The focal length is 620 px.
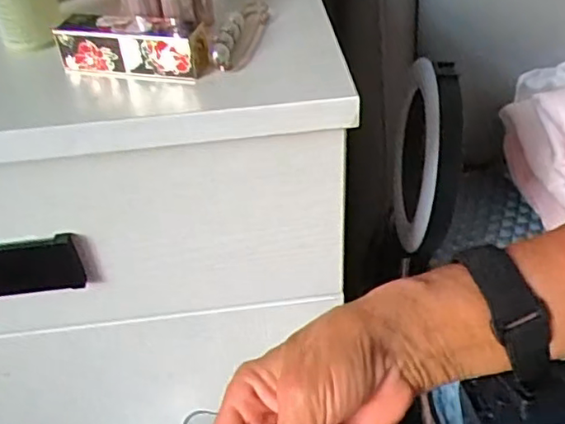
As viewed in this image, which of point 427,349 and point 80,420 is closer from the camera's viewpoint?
point 427,349

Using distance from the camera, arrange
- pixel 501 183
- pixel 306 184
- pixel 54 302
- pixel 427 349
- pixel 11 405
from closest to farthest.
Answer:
1. pixel 427 349
2. pixel 306 184
3. pixel 54 302
4. pixel 11 405
5. pixel 501 183

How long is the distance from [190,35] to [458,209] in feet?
1.510

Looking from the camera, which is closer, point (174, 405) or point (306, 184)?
point (306, 184)

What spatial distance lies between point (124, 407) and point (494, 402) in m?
0.270

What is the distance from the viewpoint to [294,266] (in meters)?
0.388

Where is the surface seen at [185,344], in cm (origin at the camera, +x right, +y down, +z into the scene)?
(-6.6, 8.9, 42.0)

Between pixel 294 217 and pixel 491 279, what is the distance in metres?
0.115

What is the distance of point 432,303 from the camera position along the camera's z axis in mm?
310

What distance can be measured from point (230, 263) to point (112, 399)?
0.528 ft

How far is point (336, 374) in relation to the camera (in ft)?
0.929

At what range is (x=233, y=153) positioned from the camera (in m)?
0.319

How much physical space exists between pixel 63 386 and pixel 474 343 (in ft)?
0.957

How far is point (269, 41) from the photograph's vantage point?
354 mm

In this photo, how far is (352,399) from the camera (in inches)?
11.22

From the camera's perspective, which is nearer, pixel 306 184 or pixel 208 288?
pixel 306 184

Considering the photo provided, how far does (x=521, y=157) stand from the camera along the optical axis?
63.1 cm

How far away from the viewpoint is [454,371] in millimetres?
312

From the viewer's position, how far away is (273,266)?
386 mm

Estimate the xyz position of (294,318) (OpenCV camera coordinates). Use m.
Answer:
(0.008, 0.071, 0.417)

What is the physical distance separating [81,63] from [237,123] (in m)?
0.093

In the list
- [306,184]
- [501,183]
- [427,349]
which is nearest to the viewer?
[427,349]

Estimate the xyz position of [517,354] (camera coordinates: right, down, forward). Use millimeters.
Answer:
(117, 71, 310)
